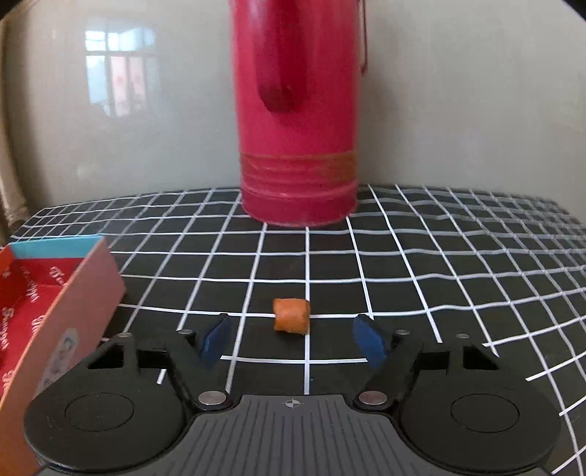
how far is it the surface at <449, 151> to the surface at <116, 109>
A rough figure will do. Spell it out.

Fifty-seven centimetres

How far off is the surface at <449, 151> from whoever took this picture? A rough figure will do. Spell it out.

Thirty-eight centimetres

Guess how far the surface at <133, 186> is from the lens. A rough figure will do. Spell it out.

Forty-three centimetres

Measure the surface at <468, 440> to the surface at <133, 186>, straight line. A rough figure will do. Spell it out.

Fifty-three centimetres

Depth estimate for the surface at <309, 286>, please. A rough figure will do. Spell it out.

Twenty-two centimetres

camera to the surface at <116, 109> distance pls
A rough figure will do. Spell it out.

Thirty-five centimetres

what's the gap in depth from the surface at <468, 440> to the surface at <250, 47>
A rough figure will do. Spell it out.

Sixteen centimetres

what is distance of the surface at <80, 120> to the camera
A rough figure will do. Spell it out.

Thirty-five centimetres

